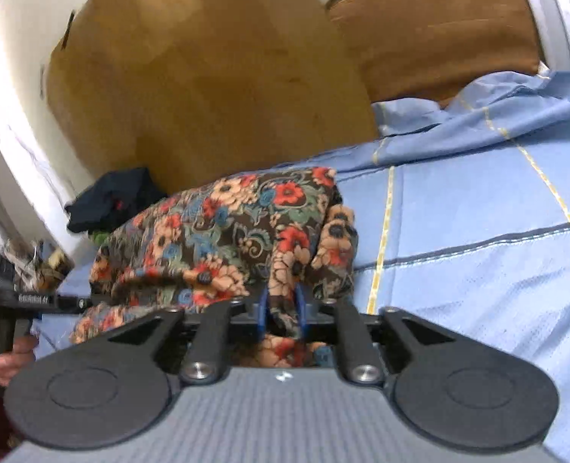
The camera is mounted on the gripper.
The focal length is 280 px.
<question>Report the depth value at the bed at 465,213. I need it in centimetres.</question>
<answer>23.5 centimetres.</answer>
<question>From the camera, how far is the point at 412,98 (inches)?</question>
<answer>14.5 inches.</answer>
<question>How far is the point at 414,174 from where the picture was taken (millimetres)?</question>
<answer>338 millimetres.</answer>
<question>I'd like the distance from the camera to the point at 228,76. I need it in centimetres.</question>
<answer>47.5 centimetres.</answer>
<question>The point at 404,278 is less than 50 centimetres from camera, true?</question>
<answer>Yes.</answer>
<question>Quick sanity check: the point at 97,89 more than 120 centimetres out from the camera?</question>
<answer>No.</answer>
